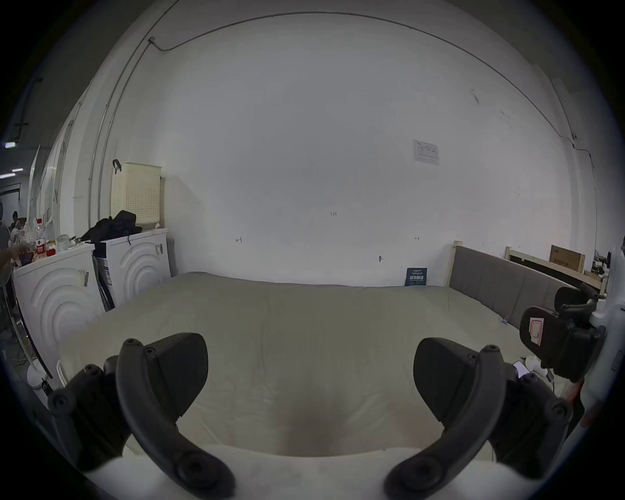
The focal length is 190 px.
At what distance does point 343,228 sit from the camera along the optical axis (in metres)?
1.175

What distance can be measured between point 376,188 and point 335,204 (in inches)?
11.73

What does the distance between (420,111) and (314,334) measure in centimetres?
162.9

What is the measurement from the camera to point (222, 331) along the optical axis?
606mm

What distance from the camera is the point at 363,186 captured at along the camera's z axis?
1.121m

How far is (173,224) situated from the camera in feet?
3.965

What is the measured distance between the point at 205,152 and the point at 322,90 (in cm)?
95.4

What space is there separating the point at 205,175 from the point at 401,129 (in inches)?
57.03

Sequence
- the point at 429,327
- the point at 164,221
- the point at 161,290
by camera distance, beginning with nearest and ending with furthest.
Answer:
1. the point at 429,327
2. the point at 161,290
3. the point at 164,221

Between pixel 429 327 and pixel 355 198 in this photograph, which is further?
pixel 355 198

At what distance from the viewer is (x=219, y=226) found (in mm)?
1198

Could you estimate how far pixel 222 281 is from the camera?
110.3cm

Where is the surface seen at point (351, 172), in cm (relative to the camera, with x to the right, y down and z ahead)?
(24.8, -50.6, 110.6)

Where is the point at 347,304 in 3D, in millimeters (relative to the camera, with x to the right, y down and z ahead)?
(175, 273, 902)

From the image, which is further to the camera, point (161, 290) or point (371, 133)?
point (371, 133)

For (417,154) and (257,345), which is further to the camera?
(417,154)

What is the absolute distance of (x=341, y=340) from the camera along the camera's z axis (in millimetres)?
618

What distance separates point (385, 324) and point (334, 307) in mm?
264

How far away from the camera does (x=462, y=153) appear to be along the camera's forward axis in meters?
1.022

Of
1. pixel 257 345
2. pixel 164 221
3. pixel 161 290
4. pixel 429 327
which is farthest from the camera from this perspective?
pixel 164 221

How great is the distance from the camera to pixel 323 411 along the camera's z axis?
0.333 metres

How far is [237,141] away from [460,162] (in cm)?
169.9

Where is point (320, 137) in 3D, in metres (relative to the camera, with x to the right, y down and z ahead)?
(0.049, -0.740, 1.064)
